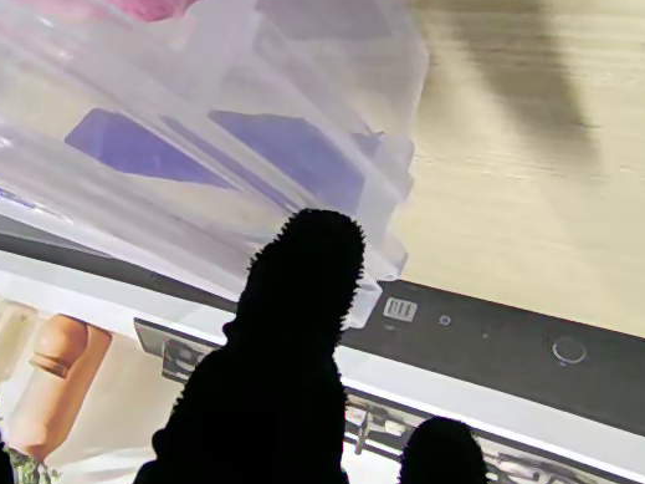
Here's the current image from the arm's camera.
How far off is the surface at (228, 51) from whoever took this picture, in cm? 12.0 cm.
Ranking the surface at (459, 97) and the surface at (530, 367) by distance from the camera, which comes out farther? The surface at (530, 367).
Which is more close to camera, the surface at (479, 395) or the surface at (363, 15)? The surface at (363, 15).
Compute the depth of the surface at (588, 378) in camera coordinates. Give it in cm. 51.8 cm.
